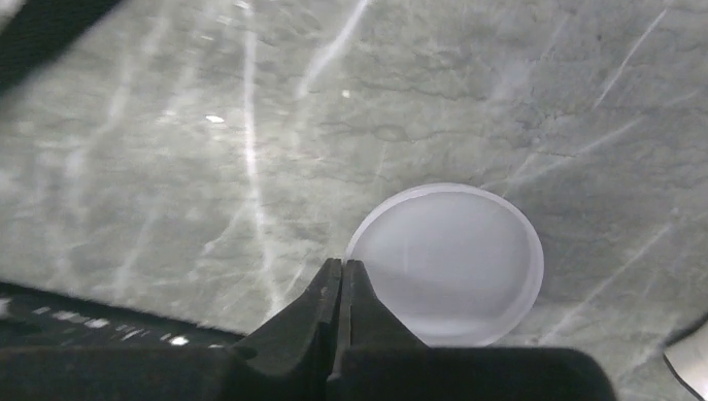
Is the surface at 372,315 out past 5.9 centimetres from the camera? yes
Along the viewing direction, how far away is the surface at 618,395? approximately 18 centimetres
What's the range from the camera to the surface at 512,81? approximately 14 centimetres
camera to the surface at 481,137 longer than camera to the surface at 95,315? no
